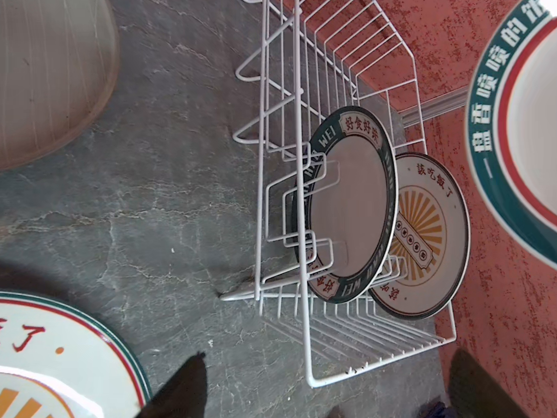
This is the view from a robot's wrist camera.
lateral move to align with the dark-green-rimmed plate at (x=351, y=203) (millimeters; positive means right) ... 22
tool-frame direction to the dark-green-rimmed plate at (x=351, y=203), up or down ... down
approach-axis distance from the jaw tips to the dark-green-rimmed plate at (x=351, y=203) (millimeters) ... 225
